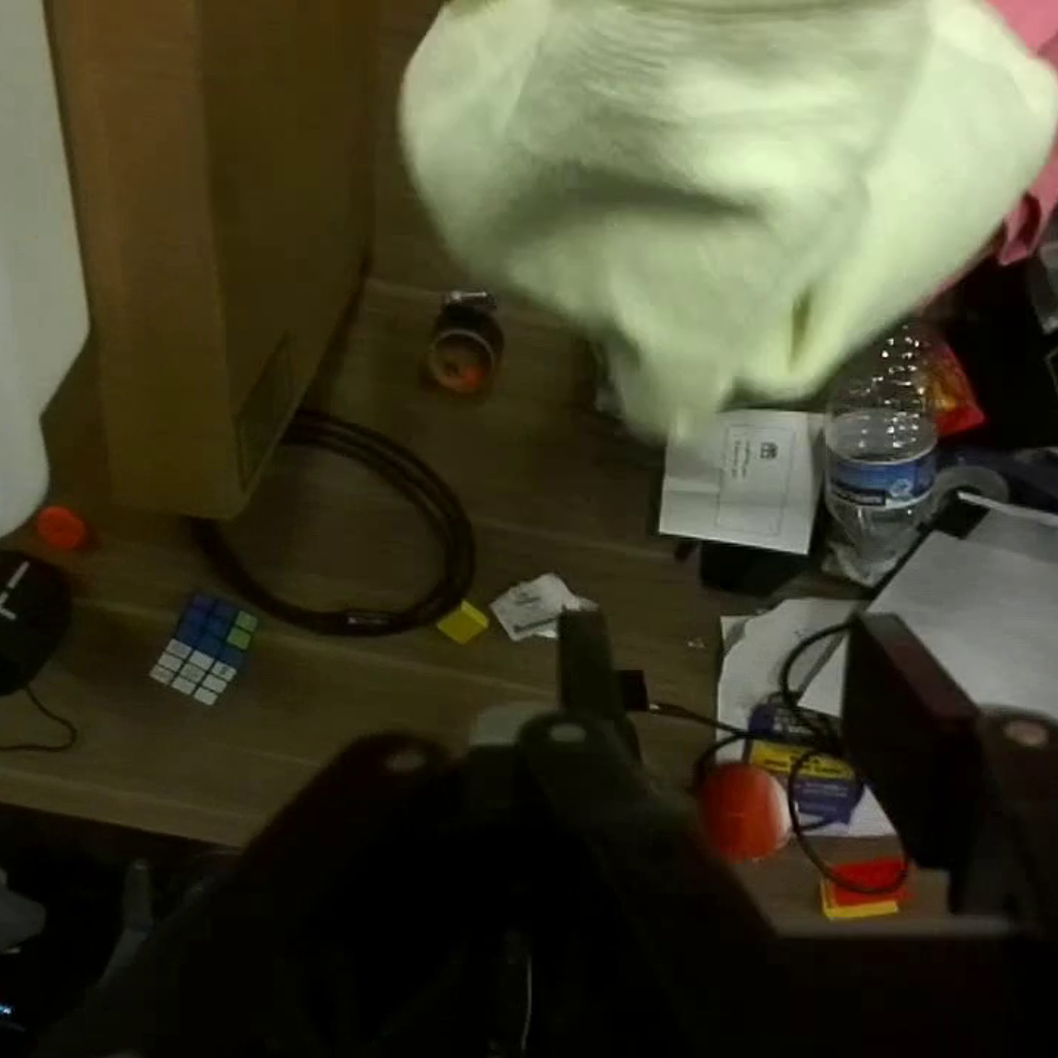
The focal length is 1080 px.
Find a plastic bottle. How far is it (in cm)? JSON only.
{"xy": [880, 423], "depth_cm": 64.5}
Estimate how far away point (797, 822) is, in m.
0.953
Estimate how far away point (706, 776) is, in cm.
93.1
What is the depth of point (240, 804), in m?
1.060
